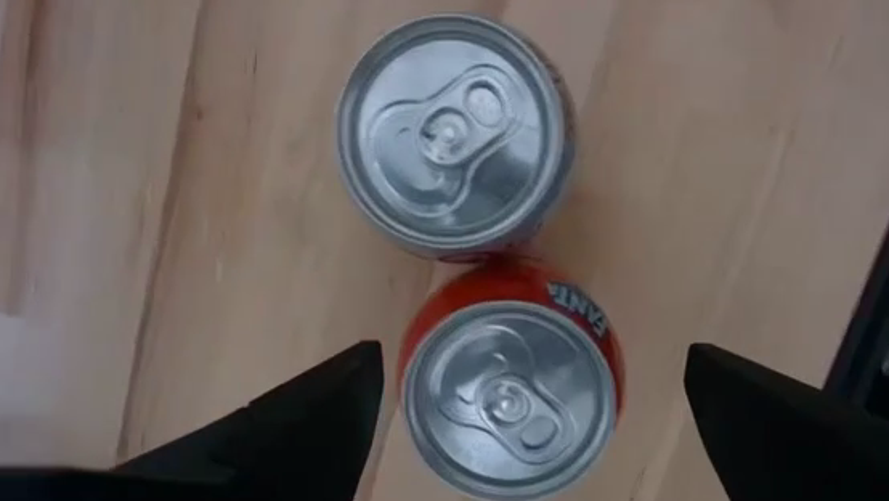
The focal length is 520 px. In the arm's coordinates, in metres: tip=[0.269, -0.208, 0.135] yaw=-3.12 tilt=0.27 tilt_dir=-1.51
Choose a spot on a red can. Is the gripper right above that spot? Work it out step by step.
Red can: at (512, 384)
Spot straight below the gripper: (533, 348)
Error right in the image: about -0.005 m
Error up in the image: about -0.009 m
Image right, in the arm's axes = (cos(yaw), sin(yaw)) = (cos(-3.12), sin(-3.12)) = (-1.000, -0.022)
Image up, in the arm's axes = (-sin(yaw), cos(yaw)) = (0.022, -1.000)
Move = error right * image right + error up * image up = -0.005 * (-1.000, -0.022) + (-0.009) * (0.022, -1.000) = (0.005, 0.009) m
New position = tip + move = (0.269, -0.208) + (0.005, 0.009) = (0.274, -0.199) m
Length of the move = sqrt(0.005^2 + 0.009^2) = 0.010 m
Lined up (within 0.02 m)? 0.010 < 0.02, so yes
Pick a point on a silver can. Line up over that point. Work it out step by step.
Silver can: at (454, 137)
Spot straight below the gripper: (533, 348)
Error right in the image: about -0.019 m
Error up in the image: about 0.051 m
Image right, in the arm's axes = (cos(yaw), sin(yaw)) = (cos(-3.12), sin(-3.12)) = (-1.000, -0.022)
Image up, in the arm's axes = (-sin(yaw), cos(yaw)) = (0.022, -1.000)
Move = error right * image right + error up * image up = -0.019 * (-1.000, -0.022) + 0.051 * (0.022, -1.000) = (0.020, -0.051) m
New position = tip + move = (0.269, -0.208) + (0.020, -0.051) = (0.289, -0.259) m
Length of the move = sqrt(0.020^2 + (-0.051)^2) = 0.055 m
Lined up to begin with (within 0.02 m)? 0.055 >= 0.02, so no
